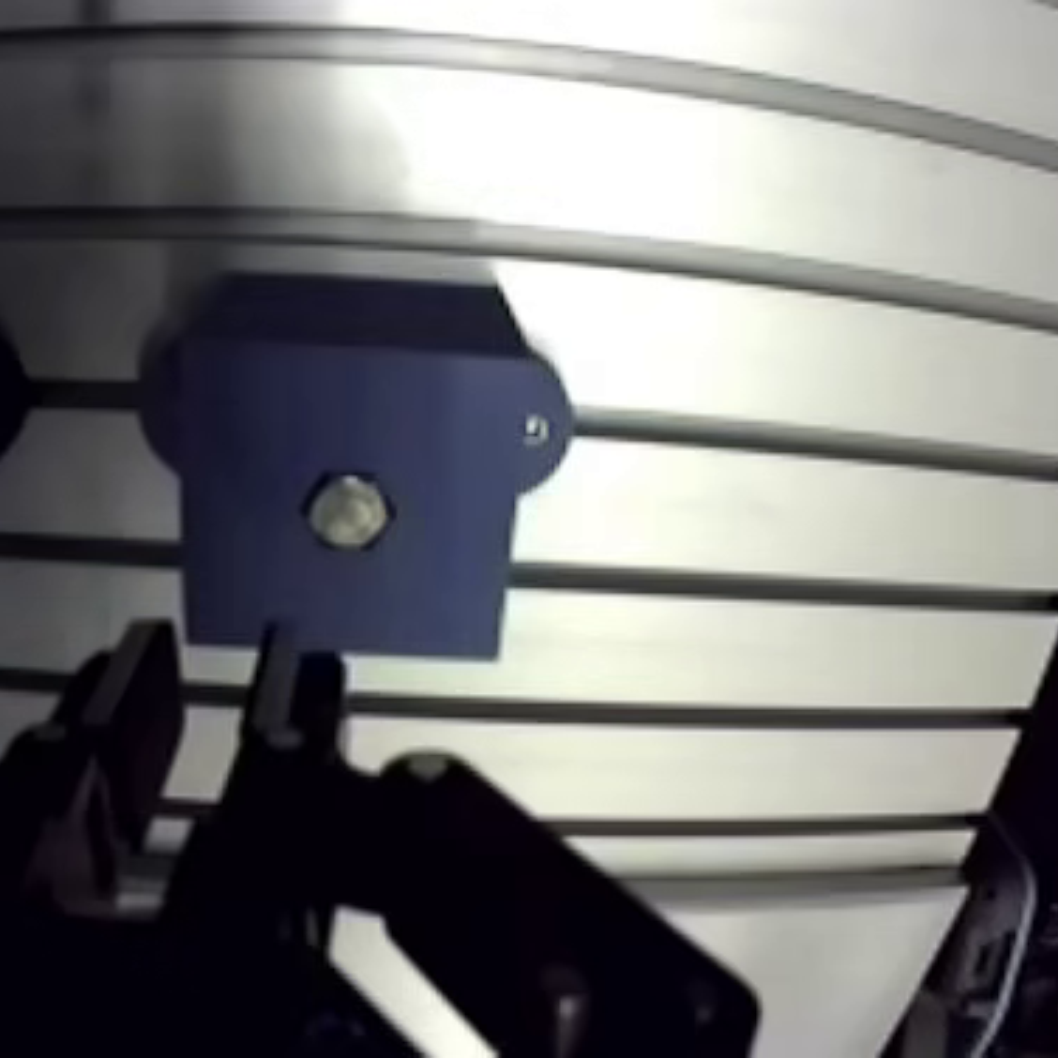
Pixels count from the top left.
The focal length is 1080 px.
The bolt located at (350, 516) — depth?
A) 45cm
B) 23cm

B) 23cm

